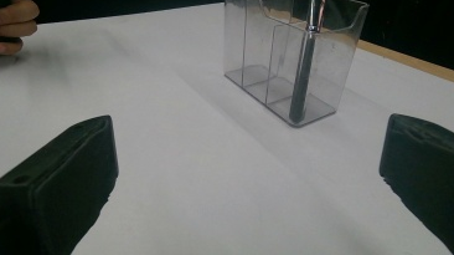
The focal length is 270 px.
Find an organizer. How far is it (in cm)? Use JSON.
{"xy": [257, 65], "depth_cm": 26.2}
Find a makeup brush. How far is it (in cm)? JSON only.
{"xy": [316, 20], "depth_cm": 23.5}
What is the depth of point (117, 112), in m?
0.258
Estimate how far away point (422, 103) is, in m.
0.284
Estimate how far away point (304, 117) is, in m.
0.239
